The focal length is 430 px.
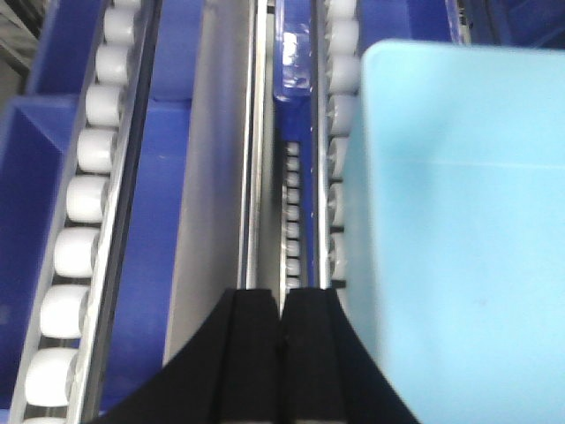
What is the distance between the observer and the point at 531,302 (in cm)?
26.6

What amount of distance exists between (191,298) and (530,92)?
0.718 feet

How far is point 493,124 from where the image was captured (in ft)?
0.884

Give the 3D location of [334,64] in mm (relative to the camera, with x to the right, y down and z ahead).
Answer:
(45, -93, 315)

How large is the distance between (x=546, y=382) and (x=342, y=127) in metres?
0.194

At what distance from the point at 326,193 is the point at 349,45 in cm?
12.1

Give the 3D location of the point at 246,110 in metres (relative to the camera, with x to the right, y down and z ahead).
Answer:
(-0.015, -0.052, 0.277)

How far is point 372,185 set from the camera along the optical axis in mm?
202

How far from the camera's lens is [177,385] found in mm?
75

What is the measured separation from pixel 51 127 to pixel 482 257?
0.741 m

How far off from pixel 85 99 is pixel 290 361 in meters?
0.288

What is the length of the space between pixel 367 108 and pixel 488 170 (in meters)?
0.136

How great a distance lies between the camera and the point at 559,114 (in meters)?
0.262

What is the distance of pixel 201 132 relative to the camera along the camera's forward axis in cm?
27.2

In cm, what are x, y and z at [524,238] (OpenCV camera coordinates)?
(16.2, 2.8, 28.1)

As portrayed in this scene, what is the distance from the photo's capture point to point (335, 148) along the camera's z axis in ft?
0.951

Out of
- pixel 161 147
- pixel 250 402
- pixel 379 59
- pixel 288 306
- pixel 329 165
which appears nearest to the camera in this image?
pixel 250 402

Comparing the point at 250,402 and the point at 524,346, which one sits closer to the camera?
the point at 250,402

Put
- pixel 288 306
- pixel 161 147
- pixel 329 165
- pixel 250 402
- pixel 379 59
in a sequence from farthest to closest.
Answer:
pixel 161 147 > pixel 329 165 > pixel 379 59 > pixel 288 306 > pixel 250 402

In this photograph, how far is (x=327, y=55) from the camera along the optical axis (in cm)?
32.7

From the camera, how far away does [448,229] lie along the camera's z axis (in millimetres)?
282

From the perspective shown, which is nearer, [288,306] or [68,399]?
[288,306]

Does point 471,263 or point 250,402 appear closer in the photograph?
point 250,402
